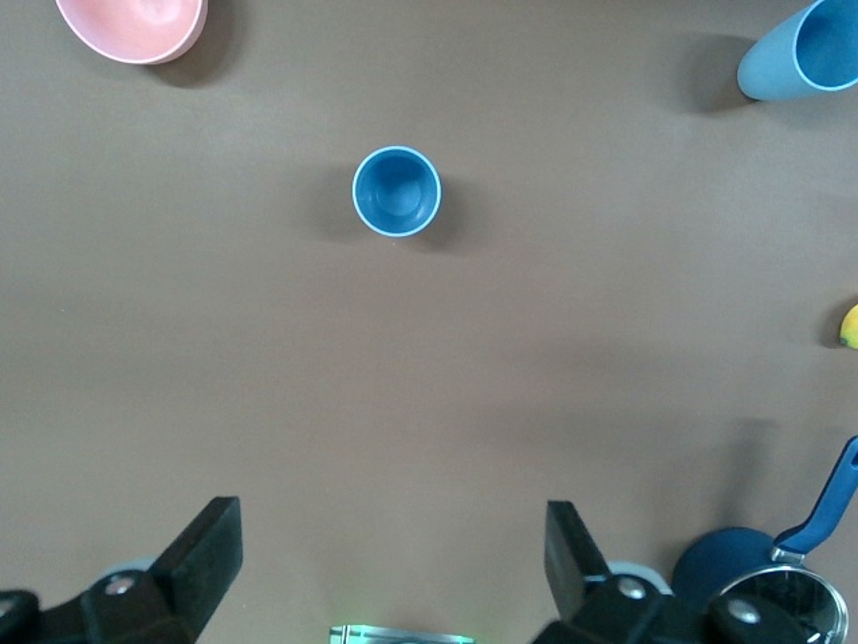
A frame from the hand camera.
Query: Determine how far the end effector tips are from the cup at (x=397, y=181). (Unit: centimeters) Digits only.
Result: 44.9
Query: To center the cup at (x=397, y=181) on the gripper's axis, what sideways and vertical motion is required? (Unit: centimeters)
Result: left: 2.3, up: 16.6
